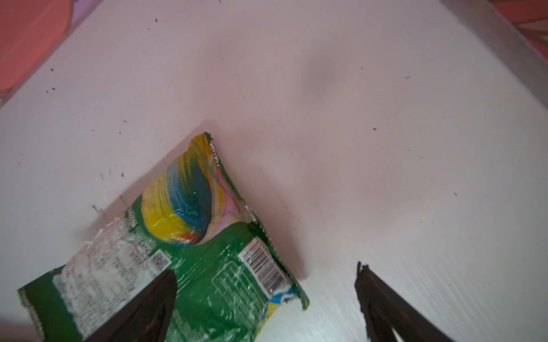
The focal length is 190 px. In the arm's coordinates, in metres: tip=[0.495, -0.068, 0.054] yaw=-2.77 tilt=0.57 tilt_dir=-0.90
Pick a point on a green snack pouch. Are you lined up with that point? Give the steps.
Green snack pouch: pixel (189, 228)
Spot straight below the gripper: (272, 264)
Error right in the picture ≈ -0.053 m
Error up in the picture ≈ 0.018 m
Picture right, in the arm's axes = (cos(yaw), sin(yaw)) = (cos(-2.77), sin(-2.77)) = (-0.932, -0.363)
Picture up, in the arm's axes = (-sin(yaw), cos(yaw)) = (0.363, -0.932)
Move = error right * picture right + error up * picture up = -0.053 * (-0.932, -0.363) + 0.018 * (0.363, -0.932) = (0.056, 0.002) m
Goal = tip + move = (0.495, -0.068) + (0.056, 0.002) = (0.551, -0.066) m
Length of the move = sqrt(0.056^2 + 0.002^2) = 0.056 m
Lined up (within 0.02 m)? 0.056 >= 0.02, so no
